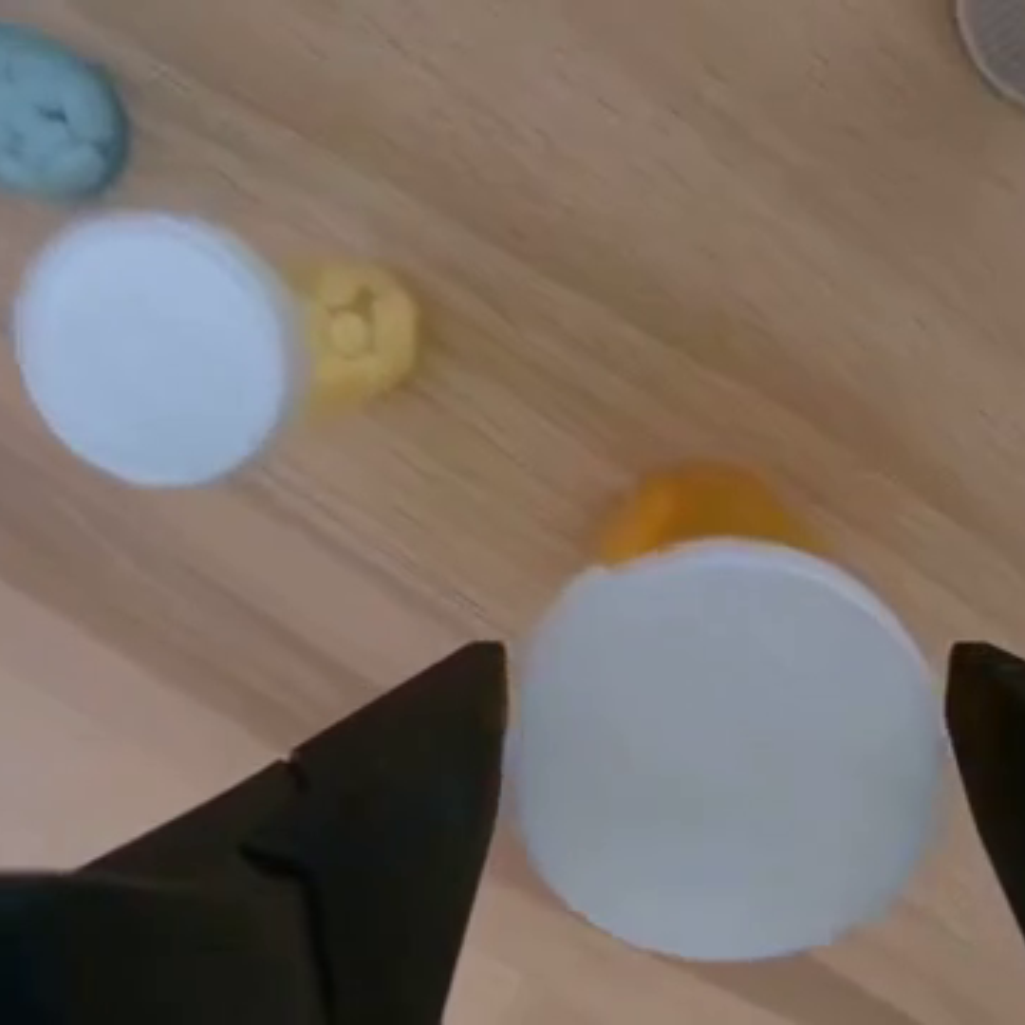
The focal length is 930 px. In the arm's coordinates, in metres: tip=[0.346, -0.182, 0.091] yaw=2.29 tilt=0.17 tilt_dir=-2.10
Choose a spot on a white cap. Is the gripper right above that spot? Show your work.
White cap: pixel (730, 750)
Where the gripper would land: (736, 678)
Gap right in the image ≈ -0.001 m
Gap up in the image ≈ -0.002 m
Image right, in the arm's axes = (cos(yaw), sin(yaw)) = (cos(2.29), sin(2.29)) = (-0.659, 0.752)
Image up, in the arm's axes = (-sin(yaw), cos(yaw)) = (-0.752, -0.659)
Move = gap right × image right + gap up × image up = -0.001 × (-0.659, 0.752) + (-0.002) × (-0.752, -0.659) = (0.002, 0.001) m
New position = tip + move = (0.346, -0.182) + (0.002, 0.001) = (0.348, -0.181) m
Length of the move = √(0.002² + 0.001²) = 0.002 m
Lined up (within 0.02 m)? 0.002 < 0.02, so yes
